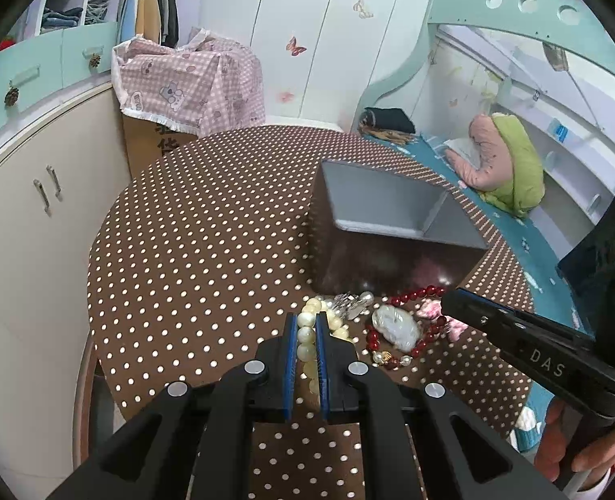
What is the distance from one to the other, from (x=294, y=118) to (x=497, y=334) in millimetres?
1729

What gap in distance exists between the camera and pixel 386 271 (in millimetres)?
183

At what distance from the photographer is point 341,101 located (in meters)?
1.492

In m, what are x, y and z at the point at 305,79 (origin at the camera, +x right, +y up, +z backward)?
(-0.013, 1.111, -1.354)

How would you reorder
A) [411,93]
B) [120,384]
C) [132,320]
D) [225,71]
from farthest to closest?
[411,93] > [225,71] > [132,320] > [120,384]

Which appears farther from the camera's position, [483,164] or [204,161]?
[483,164]

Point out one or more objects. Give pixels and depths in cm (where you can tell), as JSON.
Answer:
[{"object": "dark open box", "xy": [388, 265], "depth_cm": 17.7}, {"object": "pale yellow bead bracelet", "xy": [306, 333]}, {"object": "pale jade-like pendant", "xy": [396, 324], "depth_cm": 17.4}, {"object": "round table", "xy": [194, 237], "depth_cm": 21.3}, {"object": "red bead bracelet", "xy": [416, 294]}]

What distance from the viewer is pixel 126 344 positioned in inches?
5.13

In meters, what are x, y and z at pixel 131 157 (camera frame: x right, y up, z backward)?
(-0.789, 0.420, -0.860)

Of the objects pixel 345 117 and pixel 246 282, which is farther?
pixel 345 117

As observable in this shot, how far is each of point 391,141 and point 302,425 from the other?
1607mm

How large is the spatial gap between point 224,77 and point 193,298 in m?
0.905

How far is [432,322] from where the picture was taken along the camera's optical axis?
19.4 centimetres

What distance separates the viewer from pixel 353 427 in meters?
0.127

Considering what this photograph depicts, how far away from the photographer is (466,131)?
63.48 inches

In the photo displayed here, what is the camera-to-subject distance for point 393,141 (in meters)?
1.416

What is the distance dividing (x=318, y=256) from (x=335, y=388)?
123mm

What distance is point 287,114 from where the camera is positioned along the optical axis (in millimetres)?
1521
